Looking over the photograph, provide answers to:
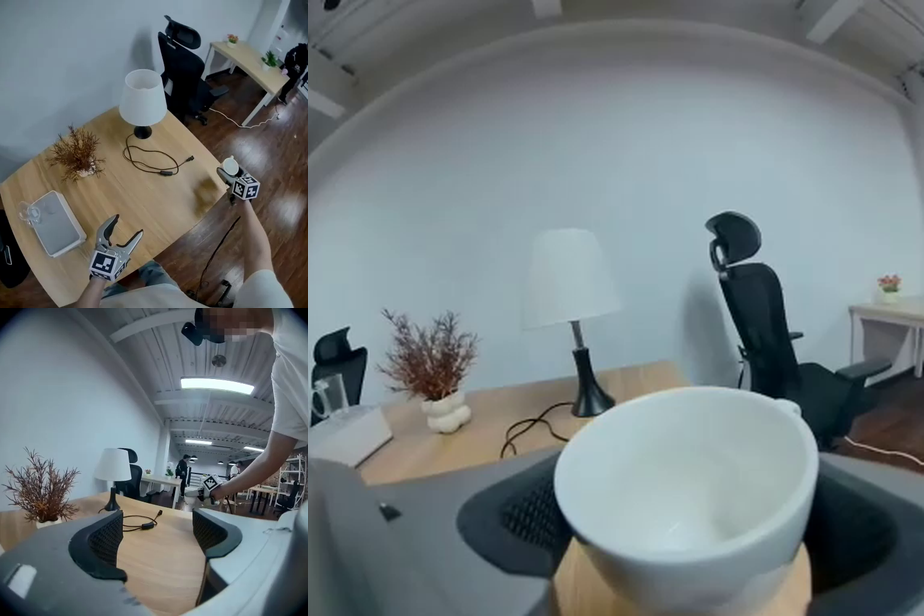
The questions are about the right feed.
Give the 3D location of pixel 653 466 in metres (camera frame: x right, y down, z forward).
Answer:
(0.013, 0.067, 0.089)

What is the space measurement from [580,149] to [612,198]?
31.2 centimetres

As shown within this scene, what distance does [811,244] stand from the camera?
42.14 inches

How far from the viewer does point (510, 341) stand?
4.158 ft

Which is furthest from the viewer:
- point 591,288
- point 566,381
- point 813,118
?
point 813,118

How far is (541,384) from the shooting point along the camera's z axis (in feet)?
2.43

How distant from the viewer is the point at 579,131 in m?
1.14

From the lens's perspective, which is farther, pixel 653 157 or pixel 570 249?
pixel 653 157

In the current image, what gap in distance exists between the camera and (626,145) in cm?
112.8

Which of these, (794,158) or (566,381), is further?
(794,158)

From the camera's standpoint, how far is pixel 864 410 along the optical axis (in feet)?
1.76

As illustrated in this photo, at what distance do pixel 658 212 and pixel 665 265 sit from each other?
26.2 centimetres

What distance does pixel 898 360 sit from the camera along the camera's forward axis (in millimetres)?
1018

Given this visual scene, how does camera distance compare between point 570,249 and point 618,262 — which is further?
point 618,262

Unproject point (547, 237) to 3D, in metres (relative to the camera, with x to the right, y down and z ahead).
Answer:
(-0.125, -0.125, 0.447)

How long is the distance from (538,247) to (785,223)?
1.27 meters

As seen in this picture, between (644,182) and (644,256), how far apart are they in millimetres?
367

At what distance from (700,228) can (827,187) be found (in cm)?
88.5

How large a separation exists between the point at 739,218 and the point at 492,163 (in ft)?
4.11

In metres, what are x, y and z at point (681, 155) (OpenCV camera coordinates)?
(0.288, -0.778, 1.107)

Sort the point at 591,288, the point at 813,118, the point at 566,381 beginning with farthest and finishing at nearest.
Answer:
the point at 813,118
the point at 566,381
the point at 591,288

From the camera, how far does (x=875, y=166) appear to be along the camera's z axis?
3.132 ft

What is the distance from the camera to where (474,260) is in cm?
124.8
